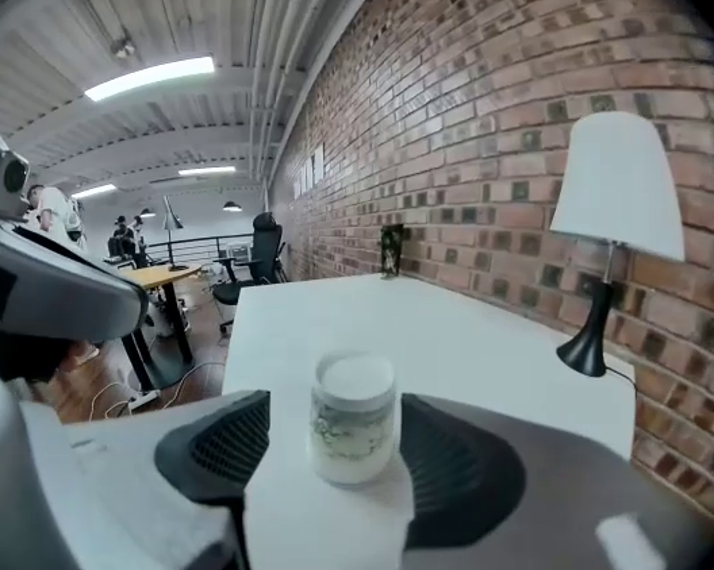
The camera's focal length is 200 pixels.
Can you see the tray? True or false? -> false
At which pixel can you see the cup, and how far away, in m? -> column 353, row 415, 0.11 m
